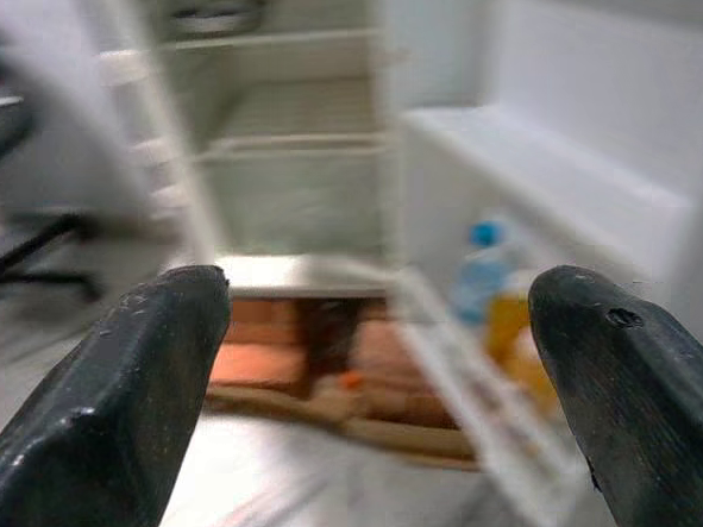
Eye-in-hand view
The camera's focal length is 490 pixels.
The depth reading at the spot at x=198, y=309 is 8.3 cm.
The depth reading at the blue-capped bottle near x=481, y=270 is 51.1 cm.
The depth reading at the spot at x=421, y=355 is 66.5 cm.
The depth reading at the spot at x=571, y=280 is 9.3 cm.
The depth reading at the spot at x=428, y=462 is 84.4 cm.
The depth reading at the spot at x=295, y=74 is 91.9 cm.
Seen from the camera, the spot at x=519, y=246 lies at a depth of 47.9 cm.
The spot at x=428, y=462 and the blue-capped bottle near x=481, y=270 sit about 47.5 cm from each other.
